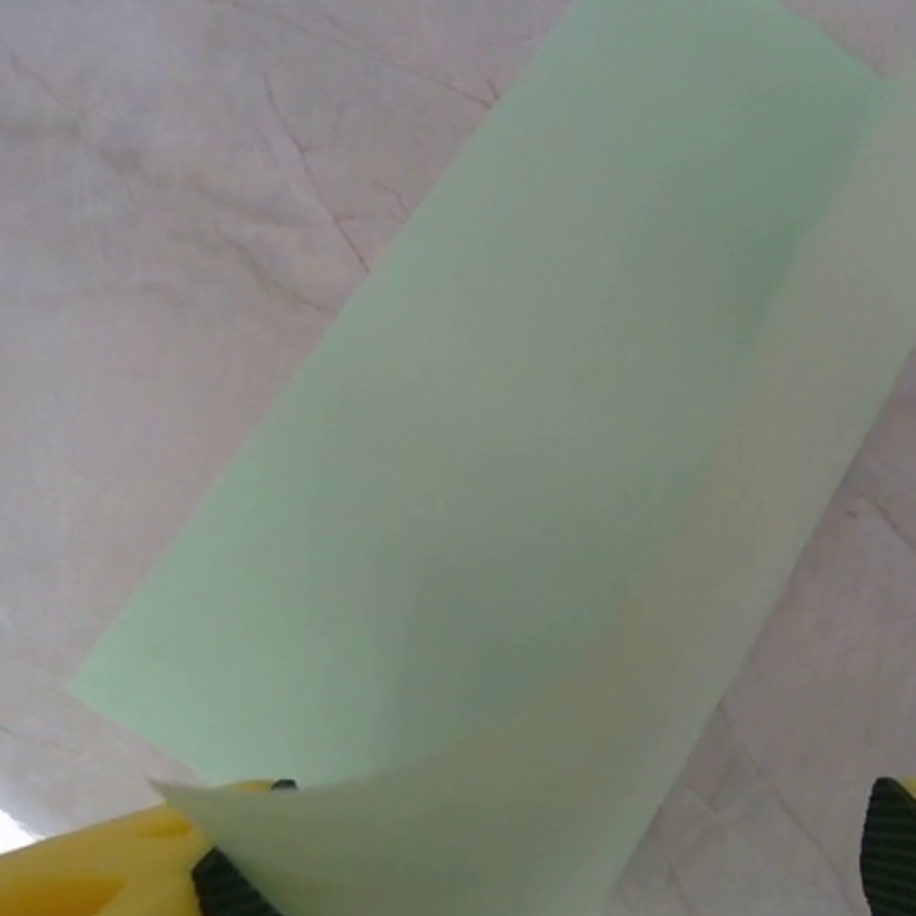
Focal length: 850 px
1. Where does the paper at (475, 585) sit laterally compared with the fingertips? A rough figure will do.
Left: 2 centimeters
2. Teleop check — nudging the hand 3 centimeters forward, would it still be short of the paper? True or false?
True
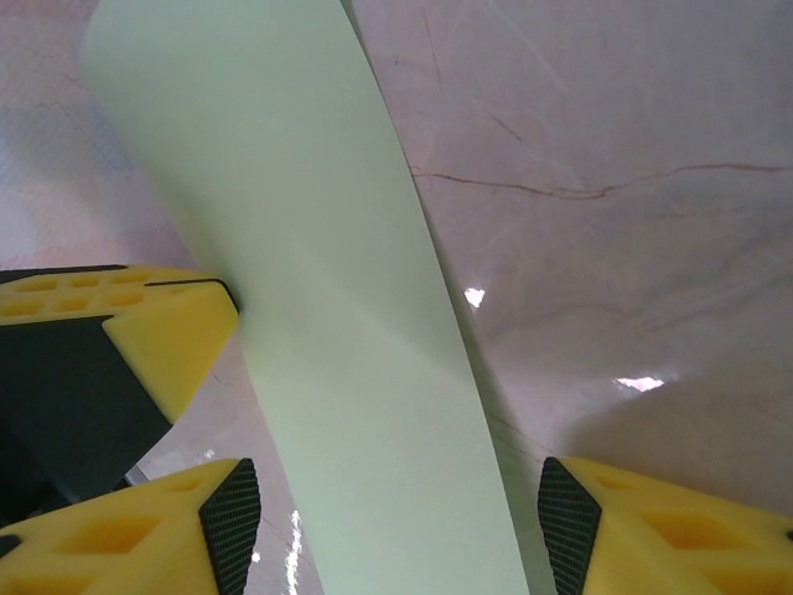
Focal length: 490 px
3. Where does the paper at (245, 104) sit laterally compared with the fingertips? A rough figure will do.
Left: 4 centimeters
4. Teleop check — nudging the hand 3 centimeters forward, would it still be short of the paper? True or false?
True
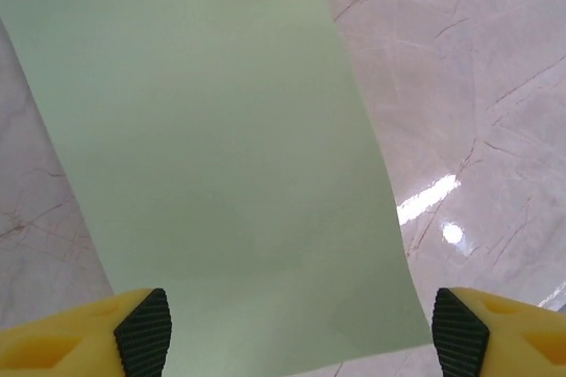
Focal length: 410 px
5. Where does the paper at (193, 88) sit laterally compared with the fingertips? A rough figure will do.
Left: 4 centimeters
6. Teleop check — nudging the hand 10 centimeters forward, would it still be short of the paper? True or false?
False
